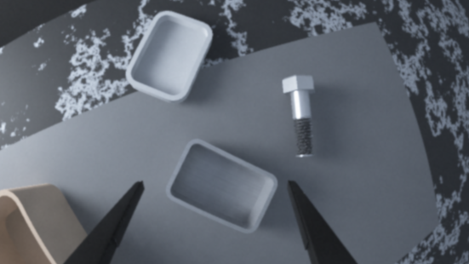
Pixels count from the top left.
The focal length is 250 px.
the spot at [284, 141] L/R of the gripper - right
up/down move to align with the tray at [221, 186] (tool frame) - down 3.0 inches
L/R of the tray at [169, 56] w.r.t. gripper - left
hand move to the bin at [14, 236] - left 10.0 inches / down 5.1 inches / forward 1.3 inches
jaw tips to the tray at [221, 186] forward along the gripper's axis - 4.0 inches
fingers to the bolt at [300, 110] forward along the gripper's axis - 5.1 inches
